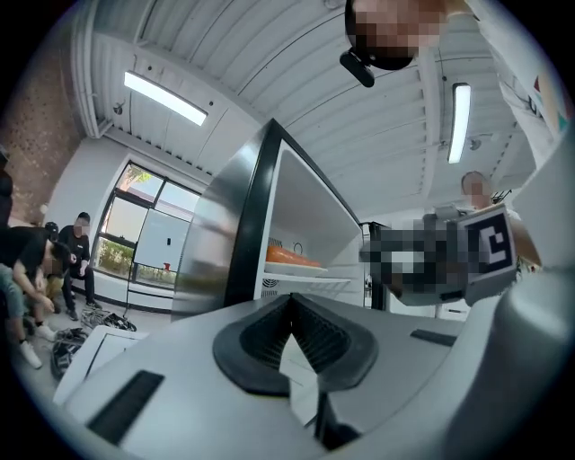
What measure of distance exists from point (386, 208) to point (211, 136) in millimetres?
3947

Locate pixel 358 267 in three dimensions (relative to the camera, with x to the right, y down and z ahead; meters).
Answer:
(0.210, 0.114, 0.377)

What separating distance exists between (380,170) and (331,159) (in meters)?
0.95

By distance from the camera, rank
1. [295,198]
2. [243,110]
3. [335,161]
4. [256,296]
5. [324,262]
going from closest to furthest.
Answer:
[256,296], [295,198], [324,262], [243,110], [335,161]

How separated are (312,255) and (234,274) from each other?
0.43 metres

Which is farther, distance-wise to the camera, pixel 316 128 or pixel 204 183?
pixel 204 183

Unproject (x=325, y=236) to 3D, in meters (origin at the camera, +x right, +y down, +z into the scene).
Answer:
(0.127, 0.024, 0.453)

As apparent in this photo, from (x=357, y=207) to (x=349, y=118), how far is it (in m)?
2.43

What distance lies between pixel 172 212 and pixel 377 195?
4588 mm

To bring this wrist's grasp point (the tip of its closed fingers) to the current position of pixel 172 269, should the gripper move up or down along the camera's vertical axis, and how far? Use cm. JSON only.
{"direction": "down", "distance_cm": 58.2}

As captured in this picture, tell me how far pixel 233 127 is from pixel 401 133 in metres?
2.34

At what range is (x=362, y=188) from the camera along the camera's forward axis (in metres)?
2.63

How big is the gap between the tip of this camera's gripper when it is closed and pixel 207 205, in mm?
198

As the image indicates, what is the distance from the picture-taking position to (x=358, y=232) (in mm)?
400

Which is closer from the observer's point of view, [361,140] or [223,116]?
[223,116]

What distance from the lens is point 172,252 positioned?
1747mm

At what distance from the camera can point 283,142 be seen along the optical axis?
0.493 feet

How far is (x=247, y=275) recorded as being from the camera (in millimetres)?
96

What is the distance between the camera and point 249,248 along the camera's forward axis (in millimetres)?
101

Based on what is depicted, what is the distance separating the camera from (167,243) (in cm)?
171.3

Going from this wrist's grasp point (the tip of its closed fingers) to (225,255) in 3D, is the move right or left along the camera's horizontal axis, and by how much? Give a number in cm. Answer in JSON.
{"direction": "left", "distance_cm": 5.7}

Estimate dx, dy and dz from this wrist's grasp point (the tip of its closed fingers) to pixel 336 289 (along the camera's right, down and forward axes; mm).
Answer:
(144, 137, 287)

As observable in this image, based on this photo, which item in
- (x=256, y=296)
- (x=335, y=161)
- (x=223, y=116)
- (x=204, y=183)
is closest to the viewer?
(x=256, y=296)

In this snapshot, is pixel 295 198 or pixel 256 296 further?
pixel 295 198

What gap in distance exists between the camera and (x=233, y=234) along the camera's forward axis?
99mm

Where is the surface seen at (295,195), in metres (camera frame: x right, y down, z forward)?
(0.012, -0.065, 0.250)

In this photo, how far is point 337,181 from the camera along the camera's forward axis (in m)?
2.54
